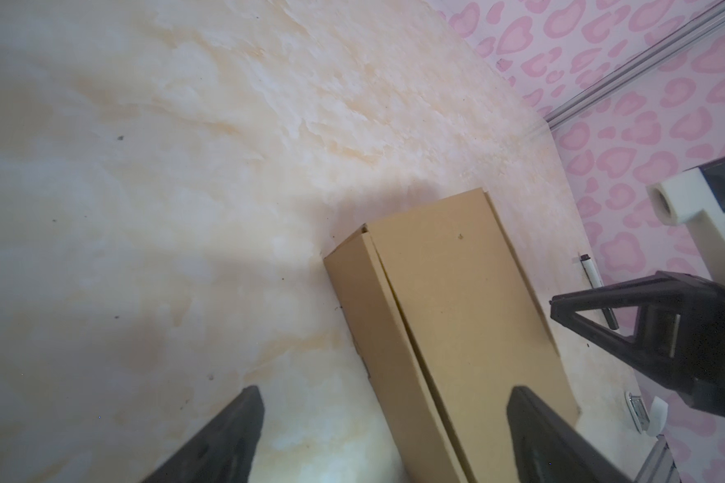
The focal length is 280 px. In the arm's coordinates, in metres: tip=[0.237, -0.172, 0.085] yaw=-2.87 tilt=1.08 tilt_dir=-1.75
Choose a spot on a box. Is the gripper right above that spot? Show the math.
Box: pixel (448, 325)
Spot straight below the gripper: (289, 399)
Offset right in the image ≈ 0.070 m
Offset up in the image ≈ 0.036 m
Image right, in the arm's axes = (cos(yaw), sin(yaw)) = (cos(-2.87), sin(-2.87)) = (-0.963, -0.268)
Image up, in the arm's axes = (-sin(yaw), cos(yaw)) = (0.268, -0.963)
Move = offset right × image right + offset up × image up = 0.070 × (-0.963, -0.268) + 0.036 × (0.268, -0.963) = (-0.058, -0.053) m
Goal = tip + move = (0.237, -0.172) + (-0.058, -0.053) = (0.179, -0.225) m
Distance to move = √((-0.058)² + (-0.053)²) = 0.079 m
Lined up (within 0.02 m)? 0.079 ≥ 0.02, so no
